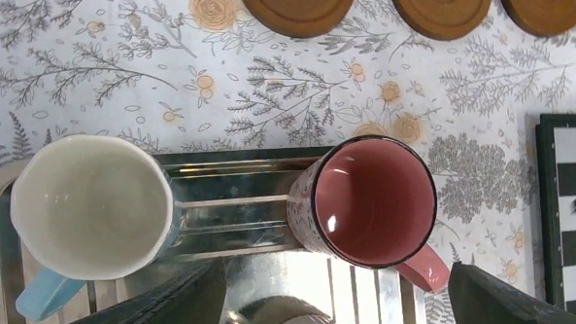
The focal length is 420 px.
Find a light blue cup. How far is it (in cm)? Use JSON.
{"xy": [94, 208], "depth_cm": 31.4}
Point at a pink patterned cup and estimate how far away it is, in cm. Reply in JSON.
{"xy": [363, 196], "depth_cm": 37.6}
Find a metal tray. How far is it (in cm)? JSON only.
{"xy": [231, 184], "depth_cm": 35.9}
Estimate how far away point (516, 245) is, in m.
0.439
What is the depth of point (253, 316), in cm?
36.5
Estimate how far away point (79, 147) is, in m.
0.242
